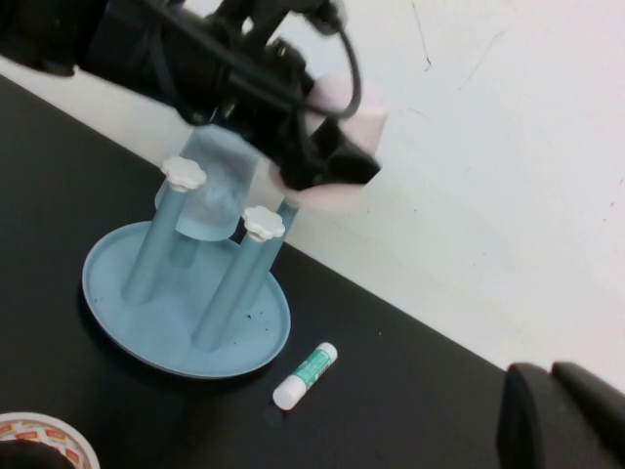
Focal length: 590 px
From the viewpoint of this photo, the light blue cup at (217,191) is 440 millimeters away.
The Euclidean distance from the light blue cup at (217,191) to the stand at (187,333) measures 117 millimeters.
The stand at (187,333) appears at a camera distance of 467 millimeters.
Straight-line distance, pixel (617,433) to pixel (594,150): 465 millimeters.
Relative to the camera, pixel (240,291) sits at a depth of 433 millimeters.
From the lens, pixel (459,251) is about 581 millimeters away.
